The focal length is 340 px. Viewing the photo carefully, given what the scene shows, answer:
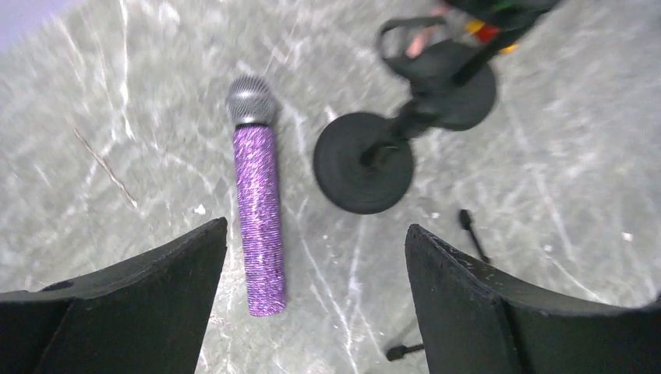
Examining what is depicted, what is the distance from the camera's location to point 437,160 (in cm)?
39.3

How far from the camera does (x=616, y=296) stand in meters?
0.395

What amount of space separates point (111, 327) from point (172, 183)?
315 millimetres

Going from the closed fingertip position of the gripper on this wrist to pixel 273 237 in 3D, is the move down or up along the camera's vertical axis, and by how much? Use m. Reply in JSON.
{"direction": "down", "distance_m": 0.030}

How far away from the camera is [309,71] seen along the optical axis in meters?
0.391

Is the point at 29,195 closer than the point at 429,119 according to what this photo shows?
No

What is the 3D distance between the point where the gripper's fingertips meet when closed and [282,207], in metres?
0.223

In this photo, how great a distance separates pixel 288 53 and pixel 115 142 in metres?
0.214

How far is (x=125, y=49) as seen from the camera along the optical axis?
1.219 feet

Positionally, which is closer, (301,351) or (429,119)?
(429,119)

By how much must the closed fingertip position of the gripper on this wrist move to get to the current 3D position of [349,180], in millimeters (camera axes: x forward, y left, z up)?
(213, -27, 27)

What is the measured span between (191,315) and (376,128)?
0.990 ft

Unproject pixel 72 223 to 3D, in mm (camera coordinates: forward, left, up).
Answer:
(343, 264, -35)

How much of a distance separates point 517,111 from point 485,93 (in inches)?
2.06

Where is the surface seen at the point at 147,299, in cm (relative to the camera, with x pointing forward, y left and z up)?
(8.4, 4.6, -2.8)

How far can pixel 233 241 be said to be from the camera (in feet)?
1.173

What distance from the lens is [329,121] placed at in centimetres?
38.5

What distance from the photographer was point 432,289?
0.110 meters

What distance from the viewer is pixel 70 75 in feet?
1.186

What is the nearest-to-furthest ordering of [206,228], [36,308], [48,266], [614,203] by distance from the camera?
[36,308] < [206,228] < [48,266] < [614,203]

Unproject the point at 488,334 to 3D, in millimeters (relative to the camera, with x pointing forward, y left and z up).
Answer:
(72, -34, -31)

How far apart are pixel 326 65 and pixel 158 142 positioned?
208mm

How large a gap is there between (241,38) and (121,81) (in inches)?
5.52

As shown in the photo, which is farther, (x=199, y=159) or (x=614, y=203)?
(x=614, y=203)

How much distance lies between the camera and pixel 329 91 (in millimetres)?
390

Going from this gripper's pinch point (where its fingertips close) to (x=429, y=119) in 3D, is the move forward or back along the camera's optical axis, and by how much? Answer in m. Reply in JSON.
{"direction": "forward", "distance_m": 0.049}

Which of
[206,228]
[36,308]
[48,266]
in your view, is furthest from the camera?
[48,266]
